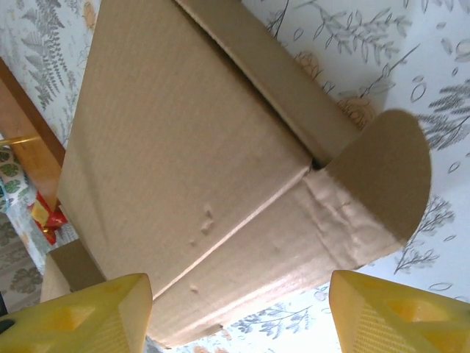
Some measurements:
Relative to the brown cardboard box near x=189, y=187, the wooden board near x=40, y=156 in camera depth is farther.
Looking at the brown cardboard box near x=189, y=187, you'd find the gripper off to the right in this shot.
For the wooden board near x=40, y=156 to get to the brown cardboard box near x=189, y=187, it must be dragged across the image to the right.
